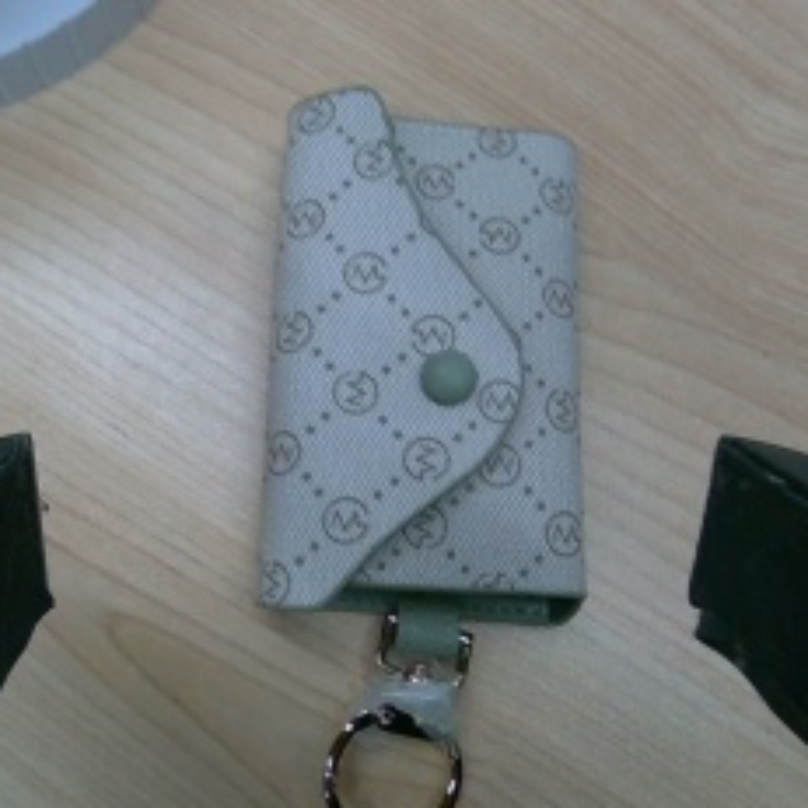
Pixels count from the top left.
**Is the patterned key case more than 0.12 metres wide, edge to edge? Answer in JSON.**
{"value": false}

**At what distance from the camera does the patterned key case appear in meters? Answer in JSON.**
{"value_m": 0.141}

